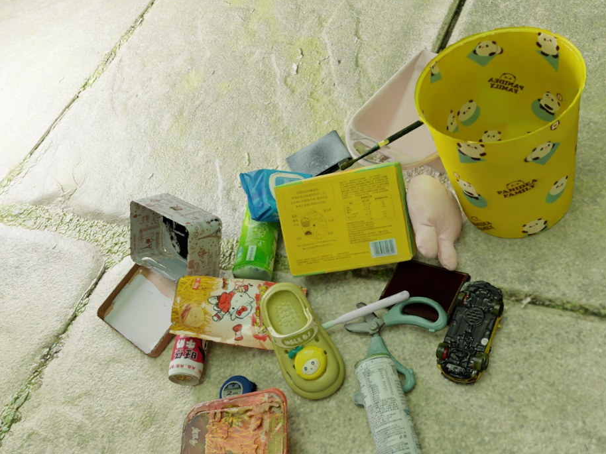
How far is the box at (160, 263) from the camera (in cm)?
111.0
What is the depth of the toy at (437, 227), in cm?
96.7
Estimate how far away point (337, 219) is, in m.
0.97
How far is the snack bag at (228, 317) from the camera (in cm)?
99.1
